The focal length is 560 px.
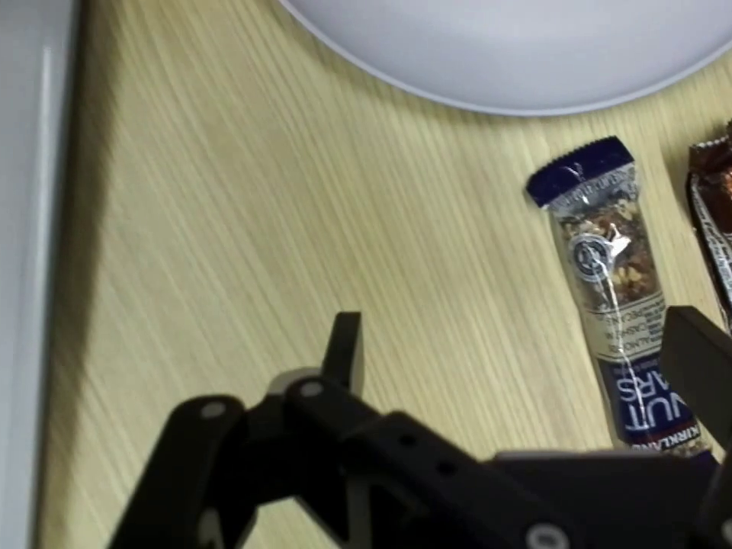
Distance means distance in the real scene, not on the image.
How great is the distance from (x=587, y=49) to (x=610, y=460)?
188 mm

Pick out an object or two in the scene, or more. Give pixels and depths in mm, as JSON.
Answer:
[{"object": "Kirkland nut bar", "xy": [614, 290], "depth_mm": 223}, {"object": "plate", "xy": [534, 61], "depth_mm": 223}]

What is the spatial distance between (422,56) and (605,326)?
0.14 m

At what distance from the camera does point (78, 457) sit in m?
0.27

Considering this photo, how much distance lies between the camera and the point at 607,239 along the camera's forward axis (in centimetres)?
22.0

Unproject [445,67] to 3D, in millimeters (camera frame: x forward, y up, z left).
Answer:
(223, 84, -32)

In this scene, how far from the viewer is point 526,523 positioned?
0.07 metres

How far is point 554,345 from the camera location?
0.25 m

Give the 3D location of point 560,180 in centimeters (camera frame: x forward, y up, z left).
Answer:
(22.7, 3.9, -8.2)

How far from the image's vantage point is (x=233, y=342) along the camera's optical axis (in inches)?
10.00

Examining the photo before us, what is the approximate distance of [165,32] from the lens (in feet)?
0.77

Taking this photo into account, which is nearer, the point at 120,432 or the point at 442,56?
the point at 442,56

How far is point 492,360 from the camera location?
249 millimetres

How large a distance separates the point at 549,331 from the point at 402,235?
0.08 meters

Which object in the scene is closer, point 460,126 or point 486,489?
point 486,489

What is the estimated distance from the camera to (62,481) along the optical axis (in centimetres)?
26.8

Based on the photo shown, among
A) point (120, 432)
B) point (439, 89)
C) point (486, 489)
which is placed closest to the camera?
point (486, 489)

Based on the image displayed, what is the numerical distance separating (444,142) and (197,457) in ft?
0.58
